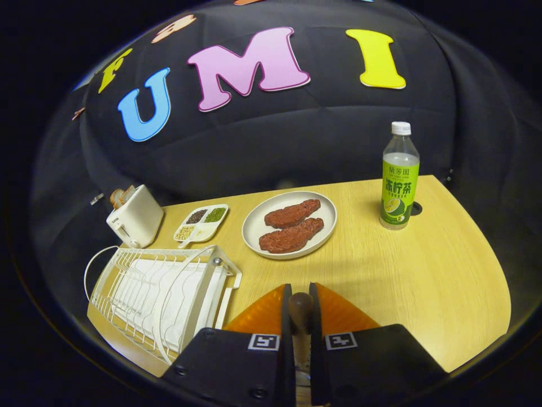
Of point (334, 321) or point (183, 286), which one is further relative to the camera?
point (183, 286)

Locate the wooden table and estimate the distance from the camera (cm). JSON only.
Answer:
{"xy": [433, 282], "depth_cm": 16.1}

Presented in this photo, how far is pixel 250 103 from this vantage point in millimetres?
463

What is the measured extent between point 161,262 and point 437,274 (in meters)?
0.58

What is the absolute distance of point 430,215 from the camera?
26.1 cm

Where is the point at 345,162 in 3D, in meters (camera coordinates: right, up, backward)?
(0.226, 0.149, -0.529)

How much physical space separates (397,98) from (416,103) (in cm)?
7.7

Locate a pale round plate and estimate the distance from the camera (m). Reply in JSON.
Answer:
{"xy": [253, 226], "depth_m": 0.395}

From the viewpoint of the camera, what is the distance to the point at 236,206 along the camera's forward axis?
0.52m

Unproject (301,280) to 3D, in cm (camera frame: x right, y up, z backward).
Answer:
(4.3, -13.5, -25.9)

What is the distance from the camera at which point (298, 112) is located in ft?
1.52

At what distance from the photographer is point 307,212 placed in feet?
1.21

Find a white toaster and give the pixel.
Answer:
(135,217)

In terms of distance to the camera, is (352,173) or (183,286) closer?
(183,286)

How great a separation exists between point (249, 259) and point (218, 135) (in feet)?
1.43

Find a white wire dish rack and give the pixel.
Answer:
(162,294)

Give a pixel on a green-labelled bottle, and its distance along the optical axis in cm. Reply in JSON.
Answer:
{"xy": [400, 176], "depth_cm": 21.4}

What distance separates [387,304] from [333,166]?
472 millimetres

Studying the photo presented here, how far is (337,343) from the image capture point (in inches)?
2.13

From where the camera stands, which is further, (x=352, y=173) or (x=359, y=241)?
(x=352, y=173)

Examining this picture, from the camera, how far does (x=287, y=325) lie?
7.9 cm

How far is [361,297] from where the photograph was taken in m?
0.20
